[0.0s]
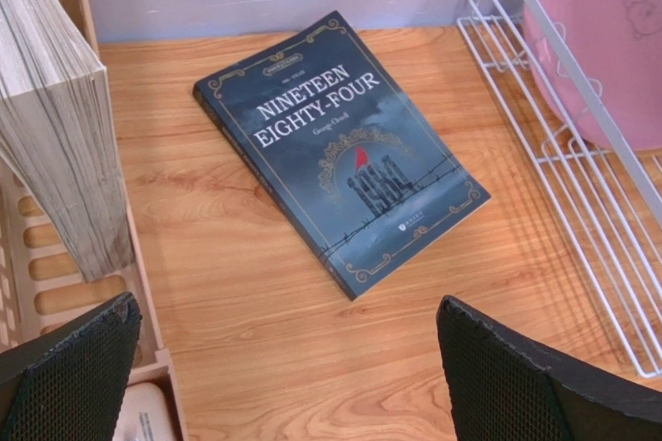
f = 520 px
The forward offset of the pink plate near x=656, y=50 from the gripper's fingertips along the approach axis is 0.268 m.
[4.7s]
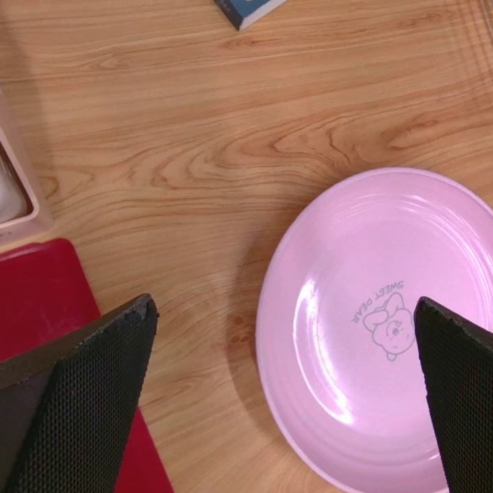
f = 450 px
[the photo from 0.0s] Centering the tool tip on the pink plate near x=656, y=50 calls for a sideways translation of 0.267 m right.
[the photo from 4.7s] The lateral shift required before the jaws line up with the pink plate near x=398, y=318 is 0.074 m right.
